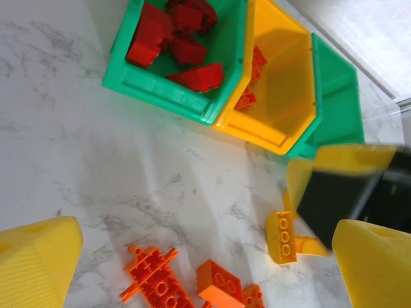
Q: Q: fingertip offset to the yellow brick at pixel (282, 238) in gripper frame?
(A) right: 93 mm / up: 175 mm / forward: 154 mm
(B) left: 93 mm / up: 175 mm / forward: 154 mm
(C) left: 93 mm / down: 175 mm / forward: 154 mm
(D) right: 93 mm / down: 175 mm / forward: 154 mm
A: (D) right: 93 mm / down: 175 mm / forward: 154 mm
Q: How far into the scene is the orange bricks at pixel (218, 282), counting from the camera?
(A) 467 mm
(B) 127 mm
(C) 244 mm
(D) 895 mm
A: (C) 244 mm
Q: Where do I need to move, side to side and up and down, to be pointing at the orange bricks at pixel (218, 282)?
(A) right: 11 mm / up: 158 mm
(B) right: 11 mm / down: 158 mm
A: (B) right: 11 mm / down: 158 mm
